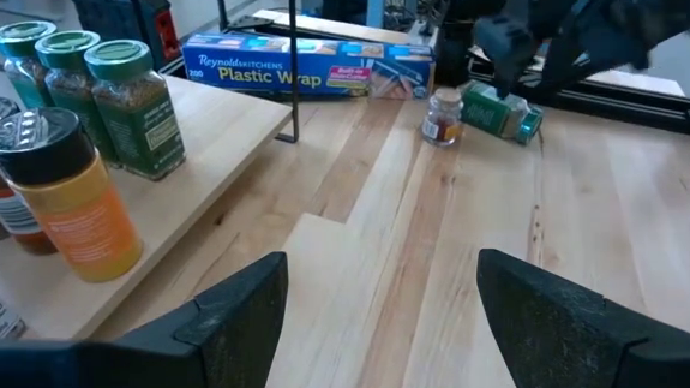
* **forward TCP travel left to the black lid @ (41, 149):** 9.6 cm
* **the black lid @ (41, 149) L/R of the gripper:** left
